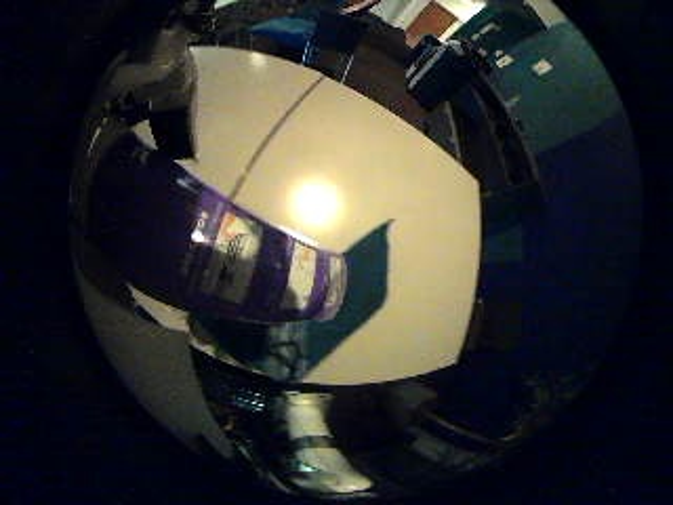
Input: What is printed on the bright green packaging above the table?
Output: The packaging is purple rather than green, and its print is too blurry to read.
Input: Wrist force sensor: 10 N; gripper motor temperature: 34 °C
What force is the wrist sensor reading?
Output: The wrist force sensor is reading 10 N.
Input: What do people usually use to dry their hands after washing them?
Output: A towel
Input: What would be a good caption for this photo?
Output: Fisheye view of a purple item over a pale table
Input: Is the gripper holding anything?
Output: It's hard to tell, as there is an object in front of the camera but no fingers can be clearly seen closed on it.
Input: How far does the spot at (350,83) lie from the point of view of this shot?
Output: 164.0 cm
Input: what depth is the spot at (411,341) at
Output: 33.7 cm
